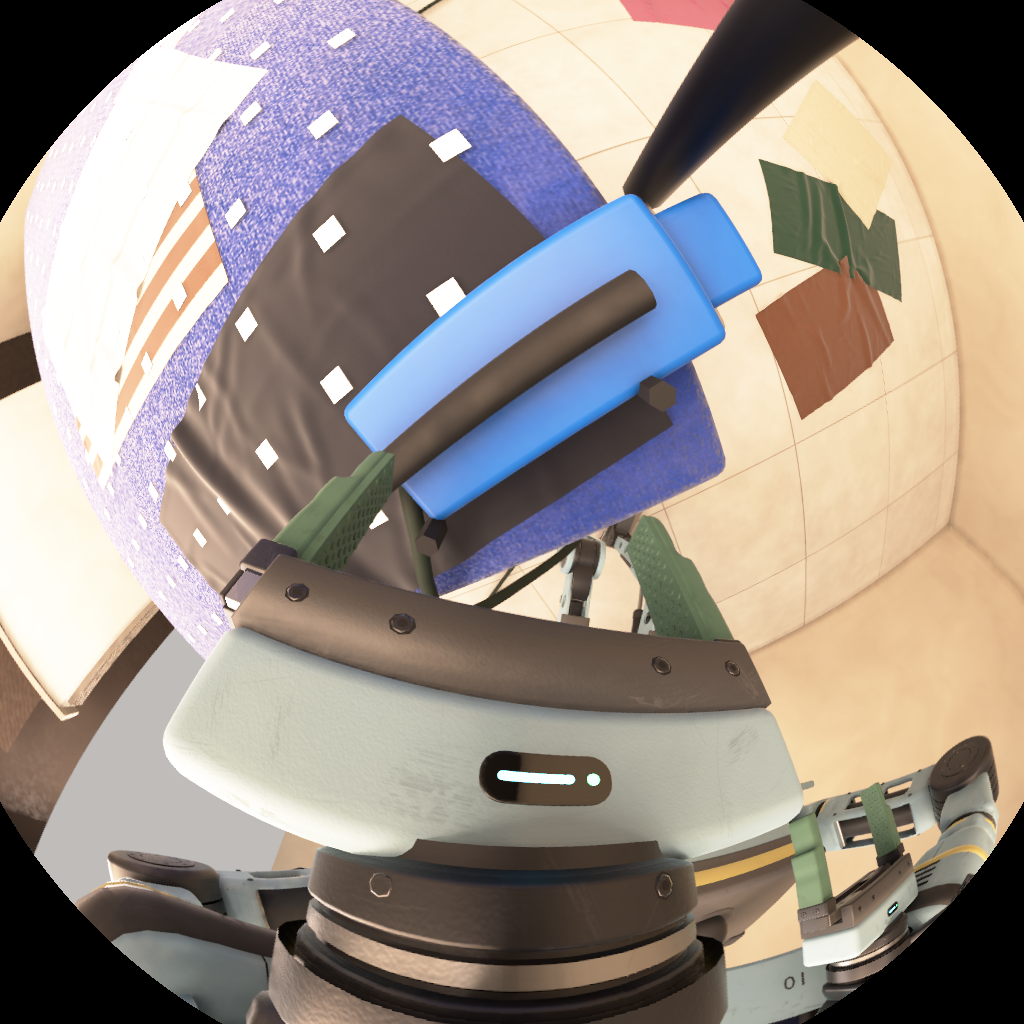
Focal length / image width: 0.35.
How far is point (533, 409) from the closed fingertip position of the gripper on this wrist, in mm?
64

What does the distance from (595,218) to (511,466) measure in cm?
14.9

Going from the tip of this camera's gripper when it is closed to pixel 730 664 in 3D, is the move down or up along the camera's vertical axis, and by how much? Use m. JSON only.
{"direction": "down", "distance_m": 0.038}

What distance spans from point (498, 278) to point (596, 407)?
3.44 inches

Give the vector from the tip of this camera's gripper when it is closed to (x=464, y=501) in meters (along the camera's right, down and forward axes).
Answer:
(-0.033, -0.003, 0.068)

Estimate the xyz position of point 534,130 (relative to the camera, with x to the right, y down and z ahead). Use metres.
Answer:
(0.017, -0.281, 0.151)

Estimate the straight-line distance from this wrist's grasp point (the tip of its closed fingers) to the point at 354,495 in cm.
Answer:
7.0

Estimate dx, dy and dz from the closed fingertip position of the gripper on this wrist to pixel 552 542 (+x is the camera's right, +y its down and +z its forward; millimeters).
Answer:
(34, 31, 166)

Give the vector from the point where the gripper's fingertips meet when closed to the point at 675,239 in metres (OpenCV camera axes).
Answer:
(0.092, -0.155, -0.005)

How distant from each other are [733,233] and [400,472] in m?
0.25

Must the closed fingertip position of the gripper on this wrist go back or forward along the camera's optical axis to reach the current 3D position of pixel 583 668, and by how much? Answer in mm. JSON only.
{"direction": "back", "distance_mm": 94}

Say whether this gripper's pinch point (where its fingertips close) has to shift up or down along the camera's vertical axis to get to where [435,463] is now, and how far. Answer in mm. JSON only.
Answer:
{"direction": "up", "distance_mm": 26}

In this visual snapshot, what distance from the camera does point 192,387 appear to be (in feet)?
0.88

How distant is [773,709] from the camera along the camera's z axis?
1.23 meters

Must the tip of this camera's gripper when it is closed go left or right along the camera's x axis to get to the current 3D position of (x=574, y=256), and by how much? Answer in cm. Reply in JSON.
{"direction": "right", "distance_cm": 2.9}

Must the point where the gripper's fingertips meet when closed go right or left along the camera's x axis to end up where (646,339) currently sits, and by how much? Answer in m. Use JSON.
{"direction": "right", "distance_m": 0.068}

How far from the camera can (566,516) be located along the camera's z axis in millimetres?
305

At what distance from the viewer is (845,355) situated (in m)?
0.82

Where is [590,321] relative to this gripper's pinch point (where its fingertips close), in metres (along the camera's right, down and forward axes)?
(0.031, -0.079, -0.017)

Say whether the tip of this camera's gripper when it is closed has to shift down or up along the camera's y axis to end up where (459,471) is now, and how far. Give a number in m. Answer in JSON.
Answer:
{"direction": "up", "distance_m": 0.021}
